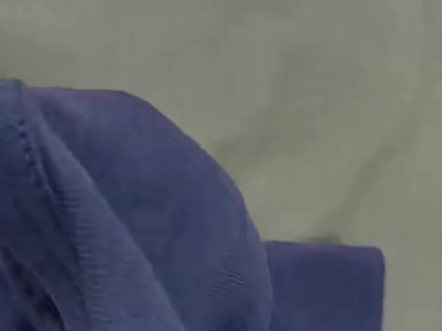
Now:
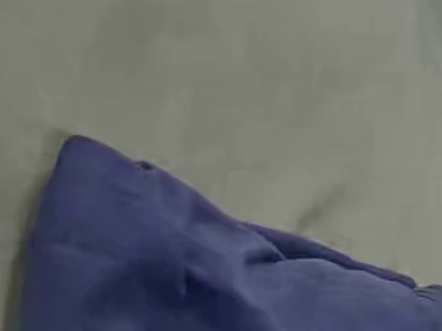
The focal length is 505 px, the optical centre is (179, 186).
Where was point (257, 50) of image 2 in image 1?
out of view
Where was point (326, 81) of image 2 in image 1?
[246, 15]
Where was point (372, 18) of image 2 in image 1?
out of view
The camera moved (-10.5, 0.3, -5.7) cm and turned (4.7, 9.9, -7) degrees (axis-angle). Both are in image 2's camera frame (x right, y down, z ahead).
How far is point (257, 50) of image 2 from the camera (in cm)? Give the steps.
Same point in image 1: out of view, so can't triangulate
Depth by eye ≈ 29.9 cm
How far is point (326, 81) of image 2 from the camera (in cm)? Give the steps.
Same point in image 1: (246, 15)
Lens distortion: too large to triangulate
Depth by eye ≈ 34.7 cm
